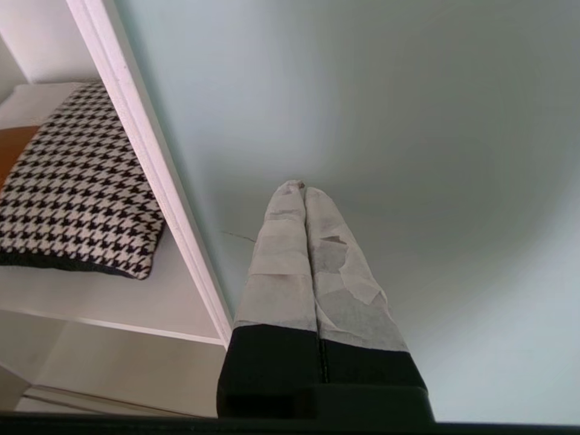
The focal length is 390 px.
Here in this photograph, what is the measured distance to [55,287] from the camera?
531 mm

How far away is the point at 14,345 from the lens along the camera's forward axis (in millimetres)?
812

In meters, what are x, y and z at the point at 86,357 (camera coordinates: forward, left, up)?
(0.913, 0.494, -0.342)

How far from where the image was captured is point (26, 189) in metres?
0.50

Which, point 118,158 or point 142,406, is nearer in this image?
point 118,158

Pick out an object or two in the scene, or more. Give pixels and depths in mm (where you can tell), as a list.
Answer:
- door (420, 150)
- pillow (57, 193): 496 mm

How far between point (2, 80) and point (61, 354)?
637 mm

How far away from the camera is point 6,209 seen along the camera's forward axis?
1.615ft

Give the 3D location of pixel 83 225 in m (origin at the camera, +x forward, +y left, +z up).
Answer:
(0.481, 0.263, -0.010)

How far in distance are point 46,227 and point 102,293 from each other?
4.52 inches

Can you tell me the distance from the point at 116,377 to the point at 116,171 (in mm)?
595

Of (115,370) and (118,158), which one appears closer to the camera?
(118,158)

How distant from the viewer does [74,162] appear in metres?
0.52

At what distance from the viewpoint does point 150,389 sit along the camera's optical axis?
867 millimetres

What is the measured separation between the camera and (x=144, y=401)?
0.85 meters

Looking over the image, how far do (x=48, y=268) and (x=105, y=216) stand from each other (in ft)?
0.51

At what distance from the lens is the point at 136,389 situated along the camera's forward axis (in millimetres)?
866
